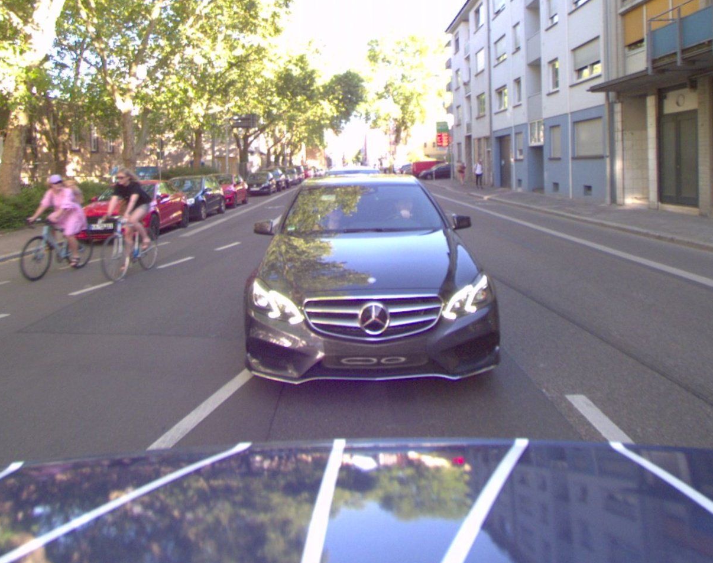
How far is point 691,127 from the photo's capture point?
1344cm

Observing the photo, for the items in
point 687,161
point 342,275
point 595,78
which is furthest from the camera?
point 595,78

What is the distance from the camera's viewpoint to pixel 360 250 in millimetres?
4655

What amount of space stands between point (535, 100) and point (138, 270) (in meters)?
21.1

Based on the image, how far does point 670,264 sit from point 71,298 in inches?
366

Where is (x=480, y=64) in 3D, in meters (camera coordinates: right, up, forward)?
(8.15, 14.22, 33.49)

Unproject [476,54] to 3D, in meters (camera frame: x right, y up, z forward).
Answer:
(8.08, 15.20, 34.10)

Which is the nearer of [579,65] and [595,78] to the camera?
[595,78]

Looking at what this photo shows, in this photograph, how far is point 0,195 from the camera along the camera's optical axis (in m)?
14.2

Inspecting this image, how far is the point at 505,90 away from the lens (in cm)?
2903

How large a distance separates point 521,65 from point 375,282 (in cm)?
2545

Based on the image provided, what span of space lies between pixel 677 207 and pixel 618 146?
134 inches

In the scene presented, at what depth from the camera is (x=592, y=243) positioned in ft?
37.3

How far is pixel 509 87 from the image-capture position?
27626mm

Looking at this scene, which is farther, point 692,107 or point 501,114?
point 501,114

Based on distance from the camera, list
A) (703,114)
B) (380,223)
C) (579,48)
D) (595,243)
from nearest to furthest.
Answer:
(380,223)
(595,243)
(703,114)
(579,48)

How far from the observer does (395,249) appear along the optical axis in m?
4.65

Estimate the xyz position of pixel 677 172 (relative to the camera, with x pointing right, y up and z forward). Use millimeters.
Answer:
(8482, 2936, 14183)

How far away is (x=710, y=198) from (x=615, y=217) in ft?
8.04

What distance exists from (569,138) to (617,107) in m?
4.03

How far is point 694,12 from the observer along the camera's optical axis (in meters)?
12.6

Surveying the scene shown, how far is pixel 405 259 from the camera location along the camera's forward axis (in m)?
4.33

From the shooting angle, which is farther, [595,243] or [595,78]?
[595,78]
